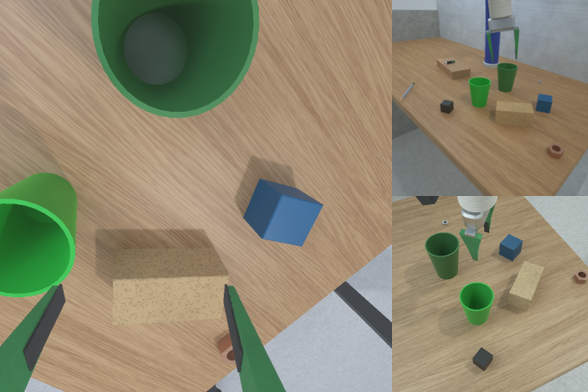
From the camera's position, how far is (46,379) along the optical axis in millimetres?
320

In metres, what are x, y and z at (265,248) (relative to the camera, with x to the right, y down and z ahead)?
(0.077, 0.059, 0.322)

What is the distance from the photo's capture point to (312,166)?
0.295m

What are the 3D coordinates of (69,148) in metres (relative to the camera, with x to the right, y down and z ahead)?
(-0.108, -0.041, 0.229)

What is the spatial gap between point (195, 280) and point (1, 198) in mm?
168

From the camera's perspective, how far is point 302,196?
266 mm

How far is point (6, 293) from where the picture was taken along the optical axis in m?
0.175

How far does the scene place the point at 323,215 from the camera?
0.324 metres

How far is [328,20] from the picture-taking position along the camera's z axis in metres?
0.244

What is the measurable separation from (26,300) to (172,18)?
295 mm

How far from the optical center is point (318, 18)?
0.241 m

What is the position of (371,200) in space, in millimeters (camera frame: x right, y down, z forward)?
(195, 5, 331)

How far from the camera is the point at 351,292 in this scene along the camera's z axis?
1.091 metres

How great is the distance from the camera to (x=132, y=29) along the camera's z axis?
206mm

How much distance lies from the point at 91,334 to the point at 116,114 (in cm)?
24.7
